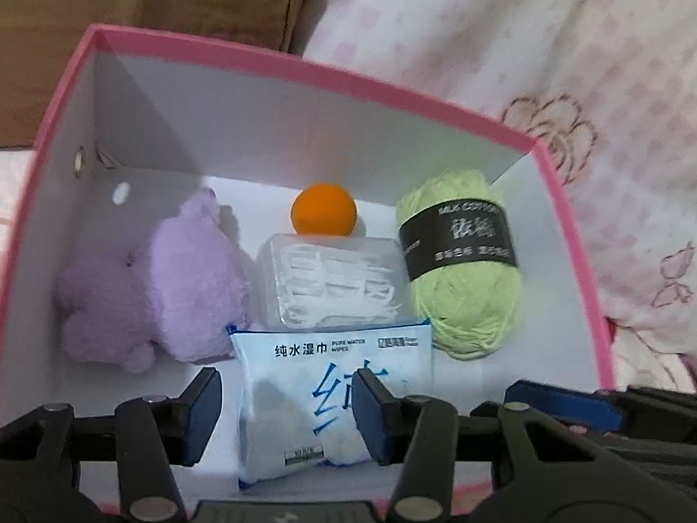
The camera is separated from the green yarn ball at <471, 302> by 10 inches.
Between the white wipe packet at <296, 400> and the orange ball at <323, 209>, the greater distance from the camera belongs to the orange ball.
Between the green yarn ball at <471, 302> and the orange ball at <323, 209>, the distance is 4 inches.
